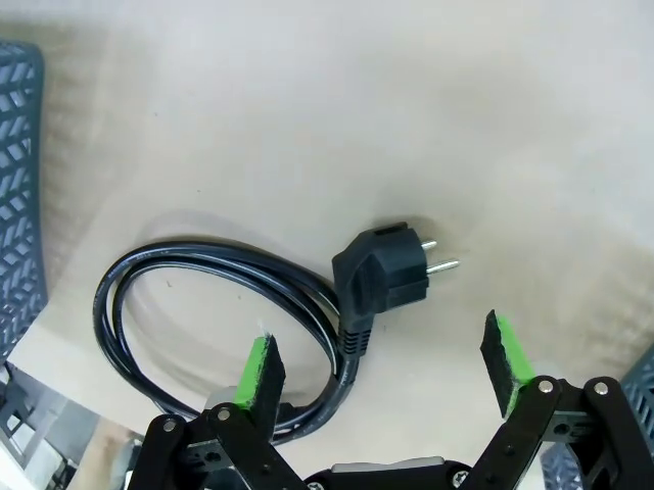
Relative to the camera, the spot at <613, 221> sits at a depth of 15.9 centimetres.
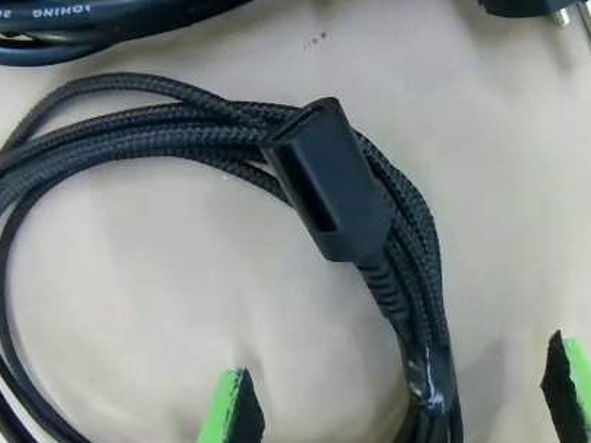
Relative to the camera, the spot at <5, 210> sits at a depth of 14.0 centimetres.
